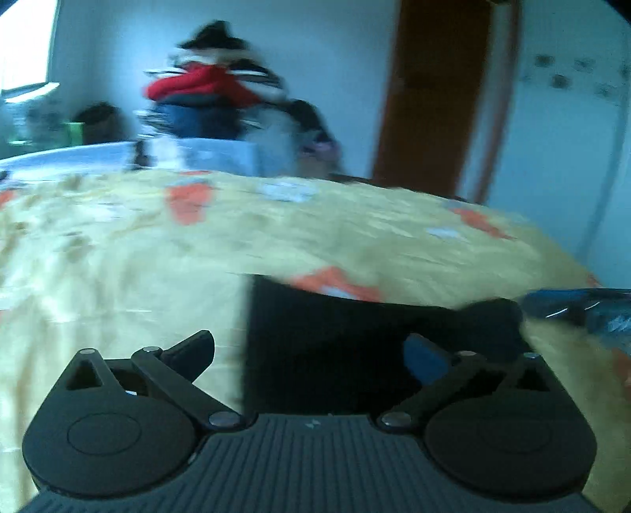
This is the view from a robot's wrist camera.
Prompt: Between the surface at (x=92, y=280) and the surface at (x=237, y=152), how far is it (centimetres)?
Response: I'd say 69.9 cm.

Prompt: Find the bed and give the pixel.
Response: (x=118, y=257)

Prompt: I want to know how far the surface at (x=532, y=320) is from the camera. Use centimetres.
Response: It's roughly 30.2 cm from the lens.

